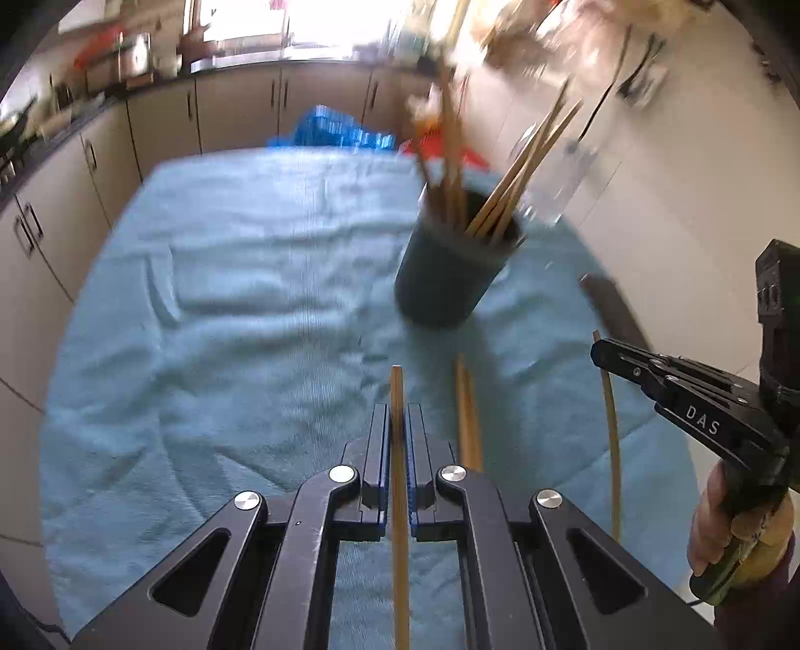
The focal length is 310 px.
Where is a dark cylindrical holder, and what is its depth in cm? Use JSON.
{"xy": [448, 269], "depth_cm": 21.1}
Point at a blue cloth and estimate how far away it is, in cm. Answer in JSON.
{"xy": [237, 332], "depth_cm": 22.1}
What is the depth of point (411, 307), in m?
0.259
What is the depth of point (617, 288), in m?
0.377
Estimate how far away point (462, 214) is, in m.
0.229
